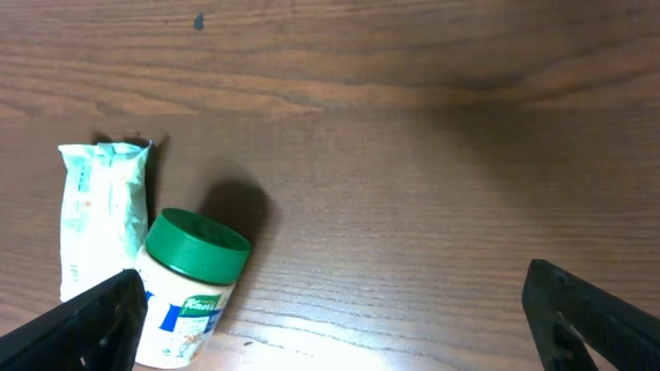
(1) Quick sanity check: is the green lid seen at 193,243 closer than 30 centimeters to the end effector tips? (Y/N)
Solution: Y
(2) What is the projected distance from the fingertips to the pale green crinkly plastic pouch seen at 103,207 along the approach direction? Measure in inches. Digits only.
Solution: 6.7
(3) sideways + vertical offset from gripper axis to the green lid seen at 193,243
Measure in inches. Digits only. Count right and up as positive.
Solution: -3.2, -2.7
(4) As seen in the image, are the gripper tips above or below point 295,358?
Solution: above
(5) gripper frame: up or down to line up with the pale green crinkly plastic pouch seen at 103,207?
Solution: down
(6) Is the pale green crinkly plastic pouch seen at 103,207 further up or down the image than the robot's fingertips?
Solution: up
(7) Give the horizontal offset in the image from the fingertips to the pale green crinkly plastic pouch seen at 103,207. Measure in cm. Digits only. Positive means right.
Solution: -17.2
